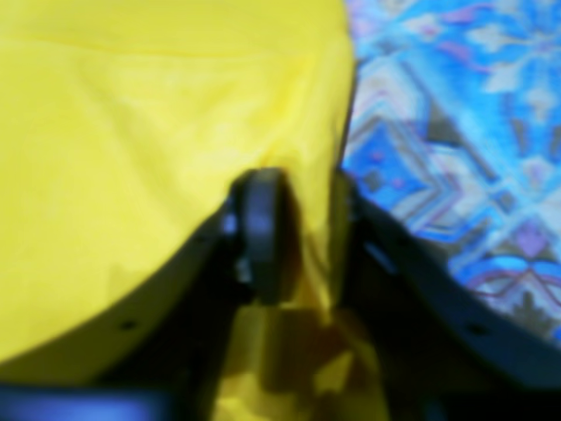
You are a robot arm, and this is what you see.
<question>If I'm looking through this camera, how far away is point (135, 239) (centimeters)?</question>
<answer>12.0 centimeters.</answer>
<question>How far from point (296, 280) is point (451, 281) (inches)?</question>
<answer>2.1 inches.</answer>
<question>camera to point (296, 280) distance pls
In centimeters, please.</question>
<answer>10.8 centimeters.</answer>
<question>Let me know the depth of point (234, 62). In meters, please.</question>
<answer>0.127 meters.</answer>
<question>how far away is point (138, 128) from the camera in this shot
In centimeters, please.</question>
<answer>12.5 centimeters.</answer>
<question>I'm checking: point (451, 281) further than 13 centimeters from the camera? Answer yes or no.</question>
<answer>No.</answer>
